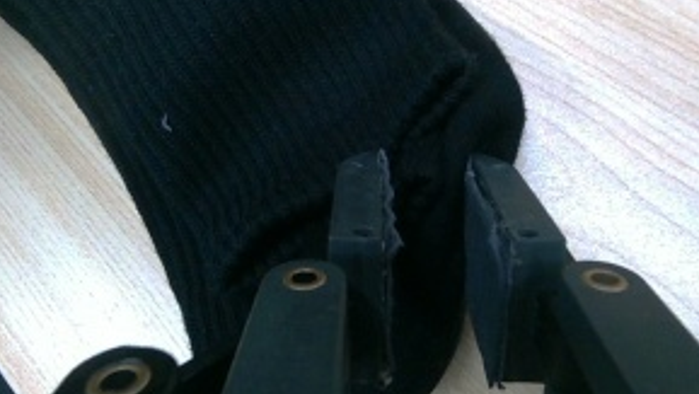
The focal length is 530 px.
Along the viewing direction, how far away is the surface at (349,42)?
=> 4.1 inches
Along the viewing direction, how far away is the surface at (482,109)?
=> 3.8 inches
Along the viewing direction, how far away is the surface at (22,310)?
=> 6.0 inches
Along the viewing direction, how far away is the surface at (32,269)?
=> 6.1 inches
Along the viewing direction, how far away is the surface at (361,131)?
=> 3.9 inches
